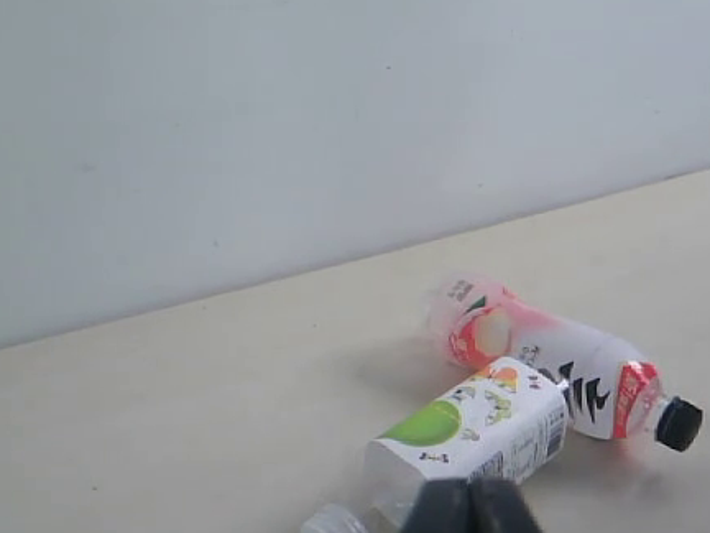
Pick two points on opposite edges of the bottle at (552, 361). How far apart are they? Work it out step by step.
True size: about 20.4 cm
Edge pixels: (427, 299), (696, 433)
Apparent size = sqrt((696 - 427)^2 + (433 - 299)^2) = 301 px
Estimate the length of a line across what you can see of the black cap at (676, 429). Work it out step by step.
True size: about 2.9 cm
Edge pixels: (668, 446), (689, 404)
Apparent size = sqrt((689 - 668)^2 + (446 - 404)^2) = 47 px
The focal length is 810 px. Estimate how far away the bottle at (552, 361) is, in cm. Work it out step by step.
Depth = focal length * true size / apparent size = 810 * 20.4 / 301 = 54.9 cm
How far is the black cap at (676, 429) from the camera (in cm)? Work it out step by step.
Depth = focal length * true size / apparent size = 810 * 2.9 / 47 = 50.0 cm
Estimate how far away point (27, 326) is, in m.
0.60
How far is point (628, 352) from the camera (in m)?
0.51
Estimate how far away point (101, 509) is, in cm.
47.6
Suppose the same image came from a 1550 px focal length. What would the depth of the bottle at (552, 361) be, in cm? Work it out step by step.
Depth = focal length * true size / apparent size = 1550 * 20.4 / 301 = 105.0 cm
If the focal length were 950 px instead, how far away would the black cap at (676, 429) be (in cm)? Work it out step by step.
Depth = focal length * true size / apparent size = 950 * 2.9 / 47 = 58.6 cm
